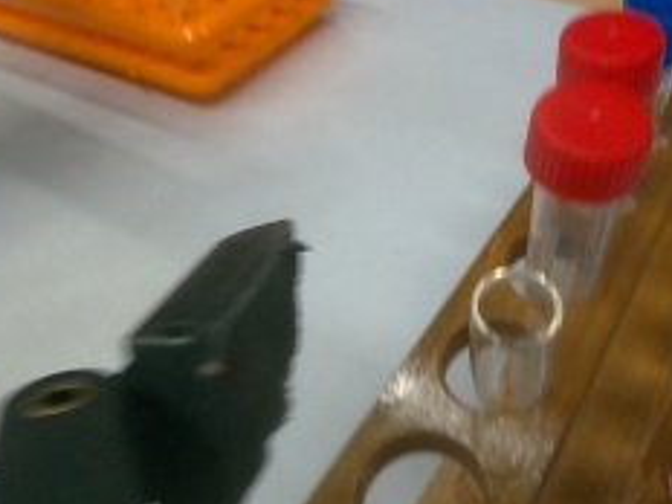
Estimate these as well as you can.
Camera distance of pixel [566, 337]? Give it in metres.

0.124 metres

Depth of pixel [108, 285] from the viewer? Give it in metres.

0.278 metres

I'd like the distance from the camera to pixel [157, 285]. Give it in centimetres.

27.4 centimetres

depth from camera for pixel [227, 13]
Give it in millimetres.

333 millimetres

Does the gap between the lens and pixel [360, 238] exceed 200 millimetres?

yes

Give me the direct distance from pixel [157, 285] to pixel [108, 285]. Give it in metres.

0.021 metres

